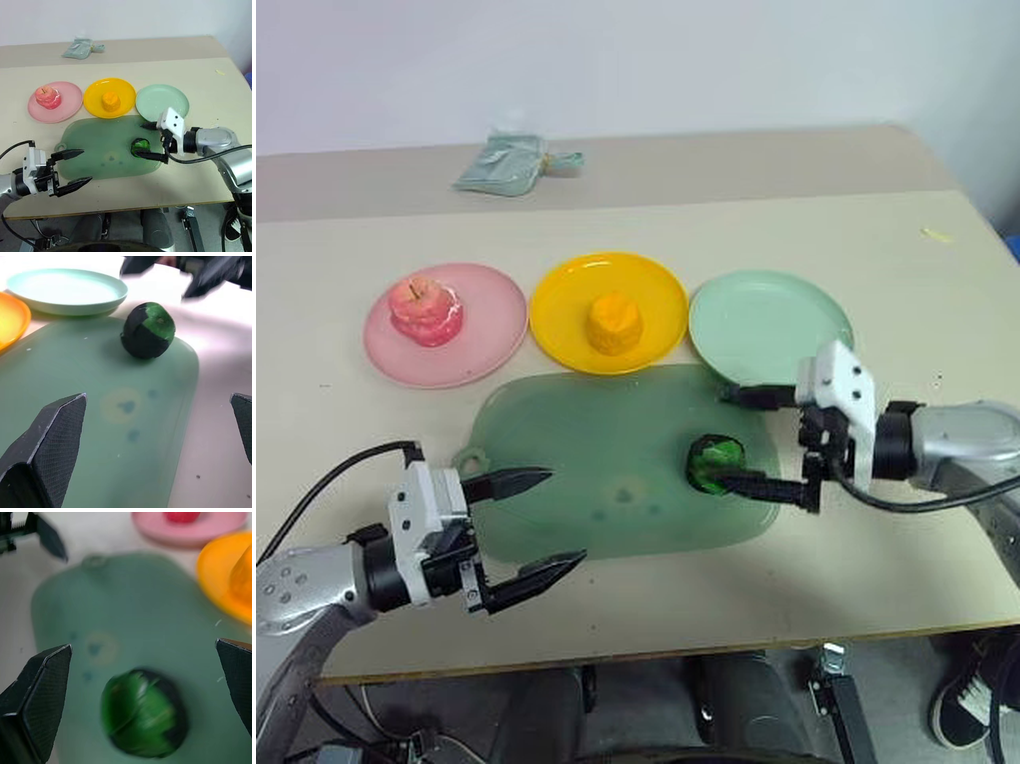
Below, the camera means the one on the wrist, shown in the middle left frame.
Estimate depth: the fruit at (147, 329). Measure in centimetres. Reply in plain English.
Approximately 21.4 centimetres.
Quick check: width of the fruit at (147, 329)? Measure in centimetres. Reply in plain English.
Looks like 6.1 centimetres.
